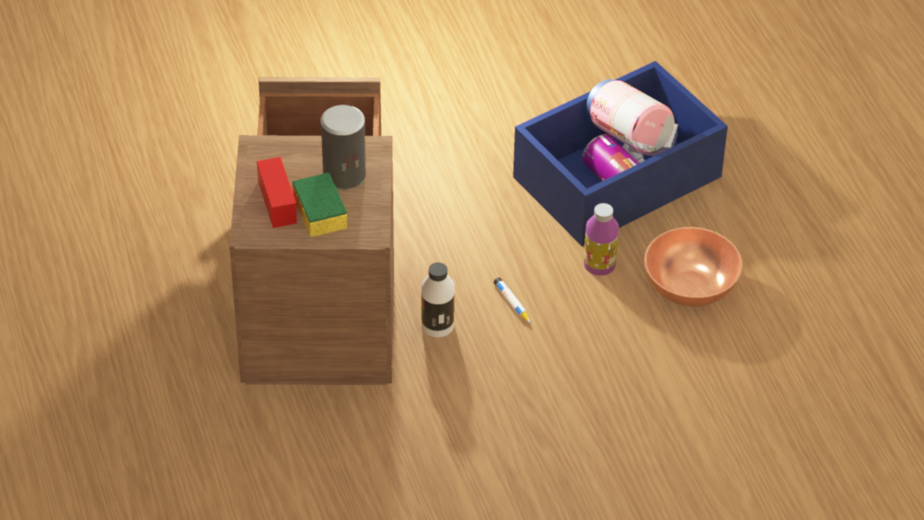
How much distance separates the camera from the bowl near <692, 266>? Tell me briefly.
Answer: About 408 centimetres.
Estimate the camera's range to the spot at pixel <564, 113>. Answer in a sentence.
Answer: It's 418 centimetres away.
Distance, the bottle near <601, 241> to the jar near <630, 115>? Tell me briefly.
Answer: Close to 23 centimetres.
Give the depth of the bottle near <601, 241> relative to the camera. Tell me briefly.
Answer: Estimated at 401 centimetres.
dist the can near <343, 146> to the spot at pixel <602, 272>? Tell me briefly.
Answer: 59 centimetres
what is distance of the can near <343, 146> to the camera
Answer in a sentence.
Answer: The depth is 369 centimetres.
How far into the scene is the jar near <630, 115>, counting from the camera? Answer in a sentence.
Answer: The depth is 409 centimetres.
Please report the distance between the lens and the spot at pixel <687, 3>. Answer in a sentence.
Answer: I'd estimate 455 centimetres.
